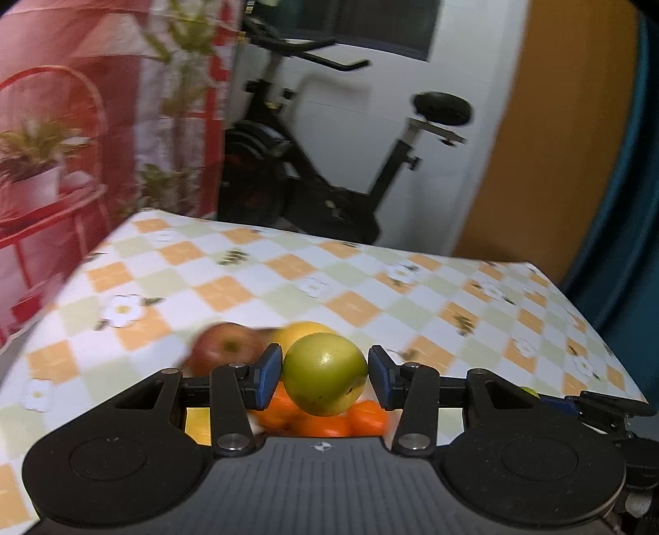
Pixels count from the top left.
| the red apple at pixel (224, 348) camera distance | 21.2 centimeters |
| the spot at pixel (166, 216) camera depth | 48.2 centimeters |
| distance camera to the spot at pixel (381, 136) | 118.4 centimeters |
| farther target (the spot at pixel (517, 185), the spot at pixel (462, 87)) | the spot at pixel (462, 87) |
